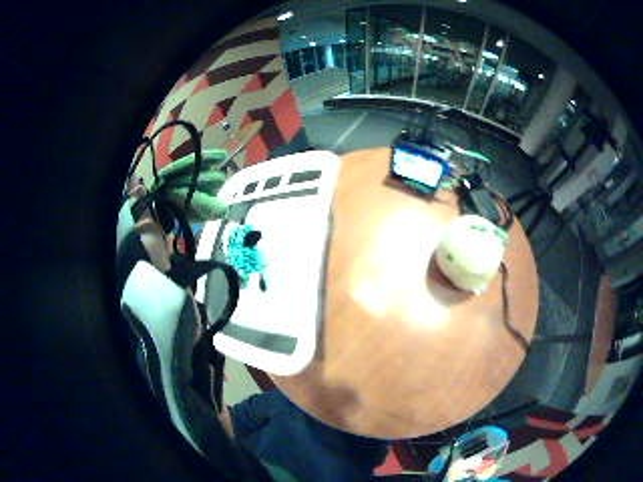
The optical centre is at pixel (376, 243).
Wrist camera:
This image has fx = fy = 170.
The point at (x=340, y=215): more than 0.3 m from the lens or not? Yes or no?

Yes

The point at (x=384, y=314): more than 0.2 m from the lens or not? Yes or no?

Yes

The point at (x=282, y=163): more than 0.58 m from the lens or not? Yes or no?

No

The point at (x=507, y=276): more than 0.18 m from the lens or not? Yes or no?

Yes

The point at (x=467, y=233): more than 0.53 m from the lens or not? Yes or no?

No

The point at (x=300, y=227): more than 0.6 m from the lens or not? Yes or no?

No

